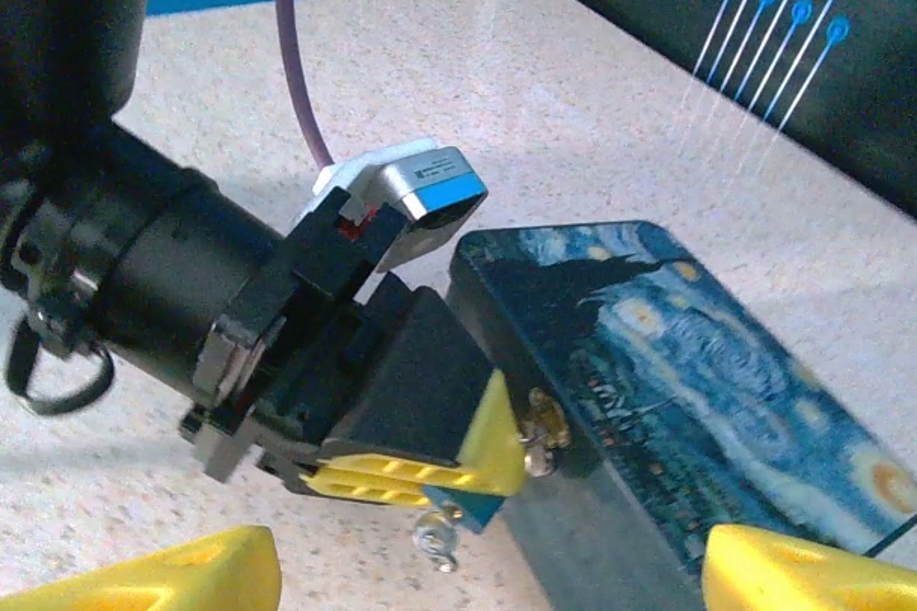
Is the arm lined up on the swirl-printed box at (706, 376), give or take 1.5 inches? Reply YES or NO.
NO
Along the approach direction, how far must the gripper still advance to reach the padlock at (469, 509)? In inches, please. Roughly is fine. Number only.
3
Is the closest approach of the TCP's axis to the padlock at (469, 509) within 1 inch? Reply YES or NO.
NO
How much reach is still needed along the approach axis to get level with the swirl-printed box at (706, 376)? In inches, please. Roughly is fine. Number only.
5
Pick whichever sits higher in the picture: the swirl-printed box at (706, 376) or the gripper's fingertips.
the swirl-printed box at (706, 376)
